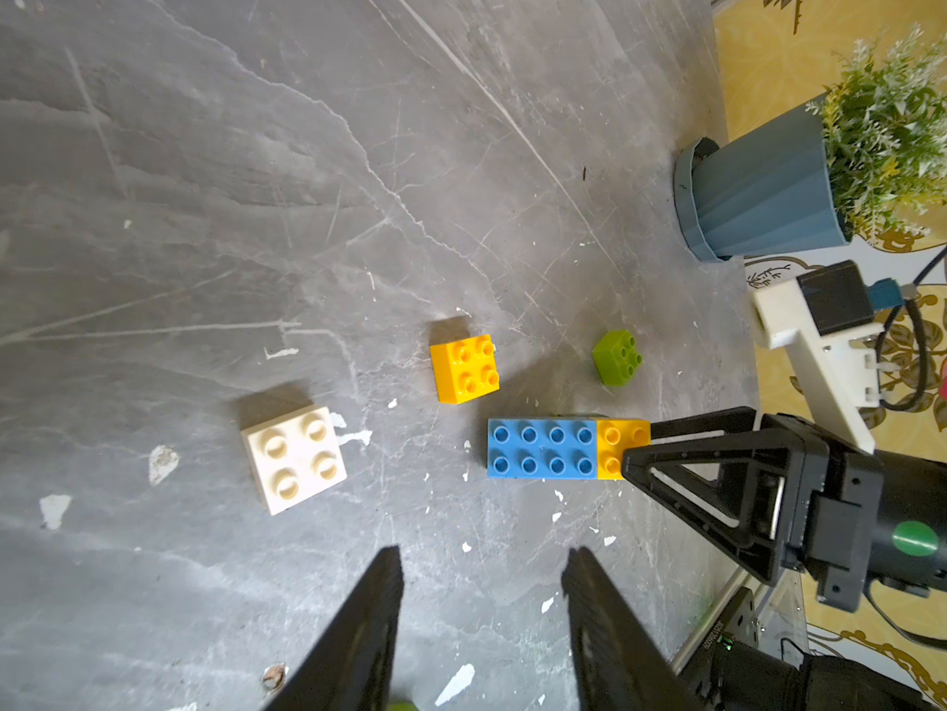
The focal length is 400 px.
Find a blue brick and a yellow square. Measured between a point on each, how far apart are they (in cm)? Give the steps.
Blue brick: pixel (532, 448), depth ≈ 23.2 cm
Yellow square: pixel (465, 371), depth ≈ 21.8 cm
Gap across the image ≈ 5.8 cm
Depth gap = 23.2 - 21.8 = 1.4 cm
Straight-line distance = sqrt(gap across the image^2 + depth gap^2) = sqrt(5.8^2 + 1.4^2) = 6.0 cm
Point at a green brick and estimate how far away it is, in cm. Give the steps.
Pixel: (615, 351)
Edge pixels: (596, 365), (637, 351)
Size in the image = sqrt((637 - 596)^2 + (365 - 351)^2) = 43 px
Physical size ≈ 3.6 cm
Depth = focal length * physical size / size in the image = 400 * 3.6 / 43 = 33.5 cm
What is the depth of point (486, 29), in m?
0.273
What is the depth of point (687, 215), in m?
0.427
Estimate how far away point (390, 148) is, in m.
0.220
